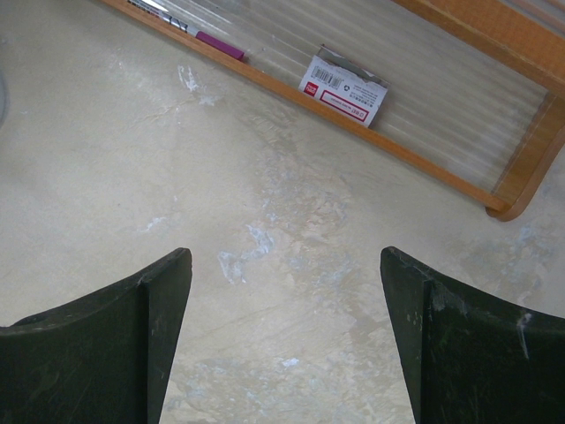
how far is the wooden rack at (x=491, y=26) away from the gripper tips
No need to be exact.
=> 14 centimeters
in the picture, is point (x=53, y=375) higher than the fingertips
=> no
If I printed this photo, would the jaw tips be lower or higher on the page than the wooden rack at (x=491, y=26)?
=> lower
